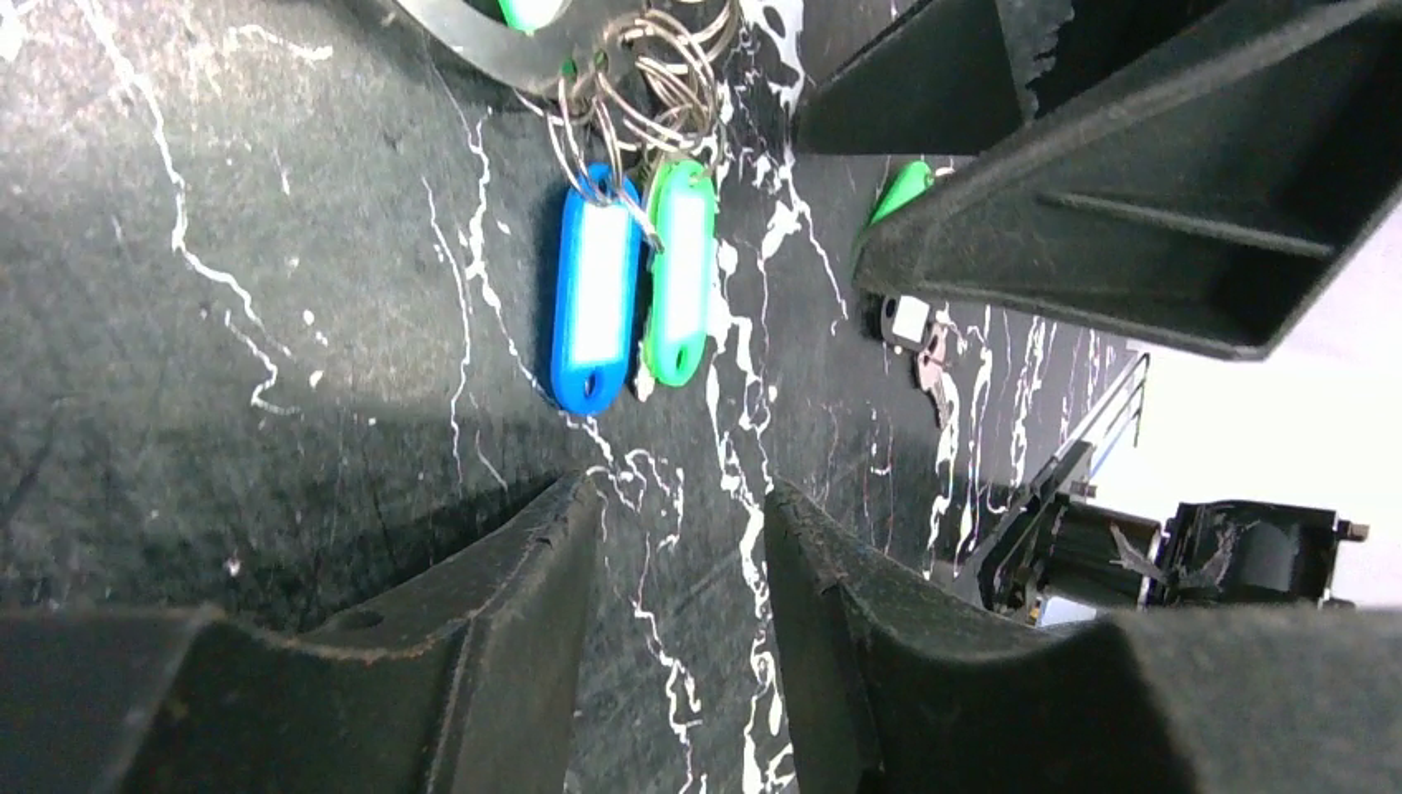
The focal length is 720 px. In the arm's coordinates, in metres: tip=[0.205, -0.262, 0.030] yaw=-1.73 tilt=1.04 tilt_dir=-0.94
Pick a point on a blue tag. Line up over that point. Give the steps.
Blue tag: at (600, 239)
Going straight down, the gripper lands at: (619, 472)
Offset right in the picture ≈ -0.010 m
Offset up in the picture ≈ 0.051 m
Picture right, in the arm's axes = (cos(yaw), sin(yaw)) = (cos(-1.73), sin(-1.73)) = (-0.159, -0.987)
Picture up, in the arm's axes = (-sin(yaw), cos(yaw)) = (0.987, -0.159)
Move = offset right * picture right + offset up * picture up = -0.010 * (-0.159, -0.987) + 0.051 * (0.987, -0.159) = (0.052, 0.002) m
Goal = tip + move = (0.205, -0.262) + (0.052, 0.002) = (0.257, -0.260) m
Length of the move = sqrt(0.052^2 + 0.002^2) = 0.052 m
Already lined up (within 0.02 m)? 0.052 >= 0.02, so no
